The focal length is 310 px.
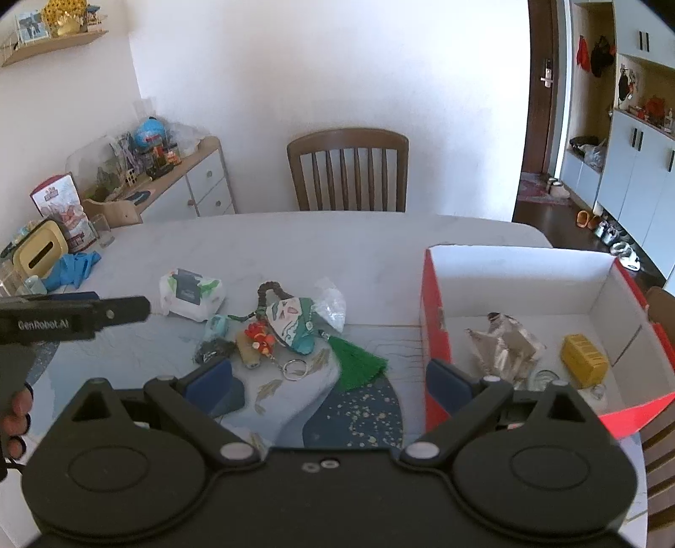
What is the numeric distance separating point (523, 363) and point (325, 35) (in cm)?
119.7

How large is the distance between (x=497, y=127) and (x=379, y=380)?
1.194m

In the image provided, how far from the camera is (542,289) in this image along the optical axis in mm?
350

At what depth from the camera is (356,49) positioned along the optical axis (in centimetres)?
91.1

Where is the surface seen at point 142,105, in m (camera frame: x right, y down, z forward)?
(-0.856, -0.826, 1.053)

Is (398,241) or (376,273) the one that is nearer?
(376,273)

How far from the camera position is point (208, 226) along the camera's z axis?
666 mm

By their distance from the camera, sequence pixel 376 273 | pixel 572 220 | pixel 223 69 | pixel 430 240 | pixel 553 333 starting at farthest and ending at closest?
1. pixel 572 220
2. pixel 223 69
3. pixel 430 240
4. pixel 376 273
5. pixel 553 333

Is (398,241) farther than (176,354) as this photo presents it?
Yes

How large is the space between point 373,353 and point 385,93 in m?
1.054

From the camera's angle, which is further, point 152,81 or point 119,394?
point 152,81

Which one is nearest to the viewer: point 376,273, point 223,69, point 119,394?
point 119,394

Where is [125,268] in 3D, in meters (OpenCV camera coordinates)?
(-0.457, -0.043, 0.589)

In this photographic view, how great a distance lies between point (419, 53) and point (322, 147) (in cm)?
53.9

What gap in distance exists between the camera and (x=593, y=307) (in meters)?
0.347

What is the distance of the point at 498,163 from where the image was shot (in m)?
1.130

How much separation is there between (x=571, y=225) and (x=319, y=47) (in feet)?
7.218

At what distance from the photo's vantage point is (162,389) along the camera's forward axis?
0.079 metres

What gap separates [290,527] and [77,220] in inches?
37.72

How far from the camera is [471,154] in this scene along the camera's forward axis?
113.1cm

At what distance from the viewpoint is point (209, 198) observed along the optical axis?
1174 mm

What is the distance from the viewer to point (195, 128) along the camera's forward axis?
1165 mm

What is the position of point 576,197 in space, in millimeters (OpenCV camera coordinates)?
(2184, -799, 2072)
